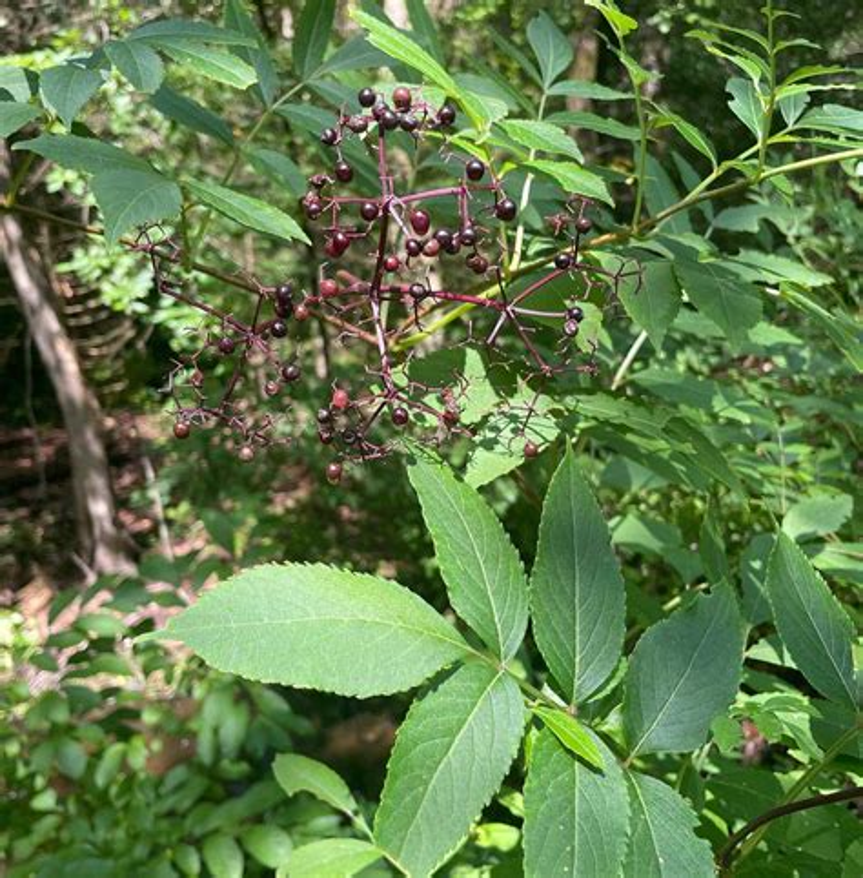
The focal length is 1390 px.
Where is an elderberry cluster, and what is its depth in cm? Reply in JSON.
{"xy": [392, 290], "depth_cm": 43.9}
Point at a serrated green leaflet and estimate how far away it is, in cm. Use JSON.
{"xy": [317, 631], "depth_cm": 36.1}
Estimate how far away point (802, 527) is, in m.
0.605
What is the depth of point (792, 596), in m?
0.413
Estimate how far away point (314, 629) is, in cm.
36.1
